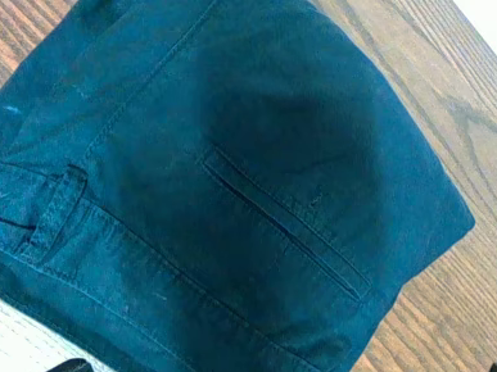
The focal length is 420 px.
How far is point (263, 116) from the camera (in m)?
0.248
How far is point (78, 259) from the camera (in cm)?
21.3
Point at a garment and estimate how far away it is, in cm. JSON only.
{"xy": [197, 185], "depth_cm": 23.2}
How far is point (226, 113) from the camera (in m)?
0.239
